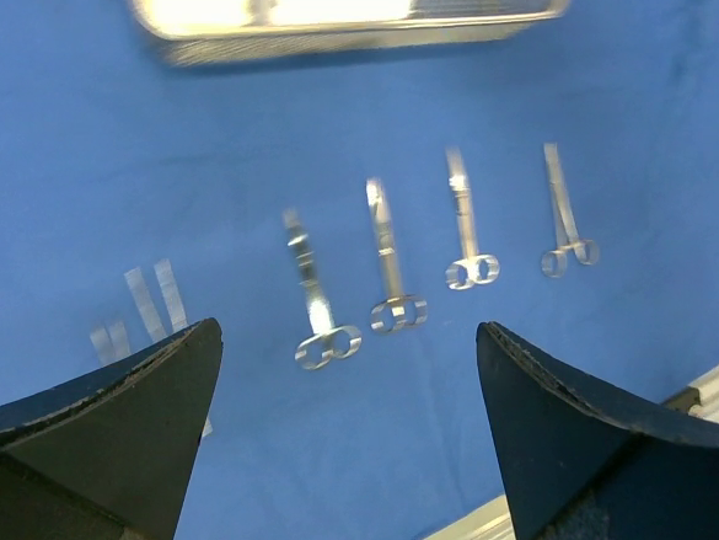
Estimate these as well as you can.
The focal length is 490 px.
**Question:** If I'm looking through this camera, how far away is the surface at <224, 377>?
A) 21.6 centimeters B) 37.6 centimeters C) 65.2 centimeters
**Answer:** B

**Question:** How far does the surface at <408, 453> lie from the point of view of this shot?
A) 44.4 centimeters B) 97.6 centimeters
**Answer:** A

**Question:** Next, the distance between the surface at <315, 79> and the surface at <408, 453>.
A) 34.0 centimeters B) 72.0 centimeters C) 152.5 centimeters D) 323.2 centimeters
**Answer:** A

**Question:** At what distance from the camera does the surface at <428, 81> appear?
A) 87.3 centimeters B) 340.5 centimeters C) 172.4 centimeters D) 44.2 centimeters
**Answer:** D

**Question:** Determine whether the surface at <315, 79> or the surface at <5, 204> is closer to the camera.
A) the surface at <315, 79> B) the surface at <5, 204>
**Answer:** B

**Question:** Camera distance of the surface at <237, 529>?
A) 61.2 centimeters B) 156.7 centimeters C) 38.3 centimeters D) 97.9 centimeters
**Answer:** C

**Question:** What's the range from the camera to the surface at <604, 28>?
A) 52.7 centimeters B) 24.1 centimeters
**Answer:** A

